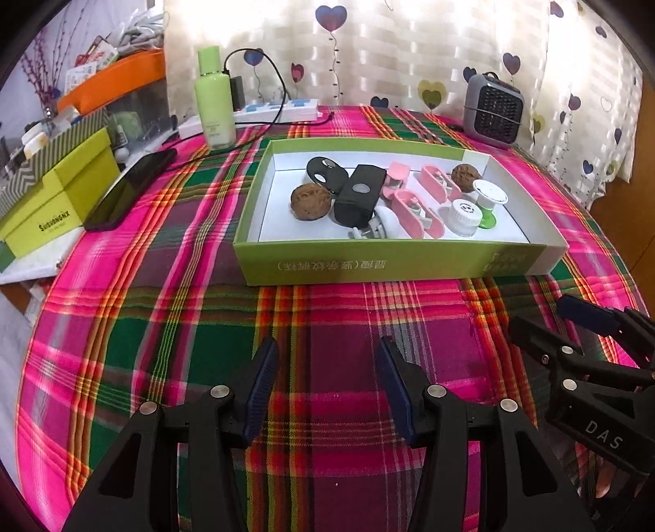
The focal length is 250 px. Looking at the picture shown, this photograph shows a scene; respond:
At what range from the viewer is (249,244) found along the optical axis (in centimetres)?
12.3

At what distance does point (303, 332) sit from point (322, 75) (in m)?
0.527

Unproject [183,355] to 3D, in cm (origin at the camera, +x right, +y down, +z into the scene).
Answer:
(-8.2, 4.4, 12.2)

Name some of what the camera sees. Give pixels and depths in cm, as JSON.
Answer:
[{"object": "power strip", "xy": [301, 111], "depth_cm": 34.3}, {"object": "white-and-green stand", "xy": [489, 205], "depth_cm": 17.1}, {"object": "grey heater", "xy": [493, 111], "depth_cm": 29.1}, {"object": "green bottle", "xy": [215, 111], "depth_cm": 25.2}, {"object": "black phone", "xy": [131, 188], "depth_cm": 22.8}, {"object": "green-sided box", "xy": [393, 264], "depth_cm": 13.9}]

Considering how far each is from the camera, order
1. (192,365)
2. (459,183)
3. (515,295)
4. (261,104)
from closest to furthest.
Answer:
(192,365), (515,295), (459,183), (261,104)

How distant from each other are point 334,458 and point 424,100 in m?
0.657

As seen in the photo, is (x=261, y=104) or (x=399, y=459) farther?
(x=261, y=104)

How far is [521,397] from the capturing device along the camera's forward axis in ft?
0.332

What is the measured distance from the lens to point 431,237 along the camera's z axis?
176mm

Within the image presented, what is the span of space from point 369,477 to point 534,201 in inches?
9.65

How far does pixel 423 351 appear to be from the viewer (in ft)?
0.409

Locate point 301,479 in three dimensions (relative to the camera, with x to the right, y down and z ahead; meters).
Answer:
(-0.011, 0.089, 0.086)

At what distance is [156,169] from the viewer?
0.249 meters

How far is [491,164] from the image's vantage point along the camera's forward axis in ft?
0.712

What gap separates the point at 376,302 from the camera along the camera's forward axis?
5.66 inches

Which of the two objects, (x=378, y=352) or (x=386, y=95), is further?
(x=386, y=95)

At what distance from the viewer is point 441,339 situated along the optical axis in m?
0.128

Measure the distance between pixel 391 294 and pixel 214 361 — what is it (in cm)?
10.8
